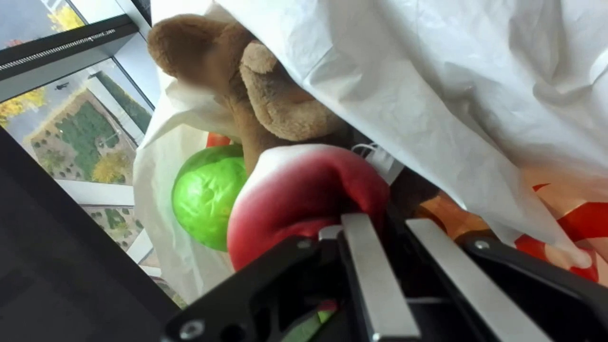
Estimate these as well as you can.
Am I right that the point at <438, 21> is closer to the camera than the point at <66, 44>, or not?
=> yes
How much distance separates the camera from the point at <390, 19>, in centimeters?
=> around 15.8 centimetres
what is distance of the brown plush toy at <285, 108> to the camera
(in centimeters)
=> around 16.3 centimetres
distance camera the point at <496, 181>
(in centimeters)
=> around 15.6 centimetres
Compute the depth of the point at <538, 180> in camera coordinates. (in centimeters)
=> around 20.1 centimetres
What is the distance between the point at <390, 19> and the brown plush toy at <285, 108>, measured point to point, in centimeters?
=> around 6.2 centimetres
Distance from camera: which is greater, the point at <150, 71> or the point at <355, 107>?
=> the point at <150, 71>
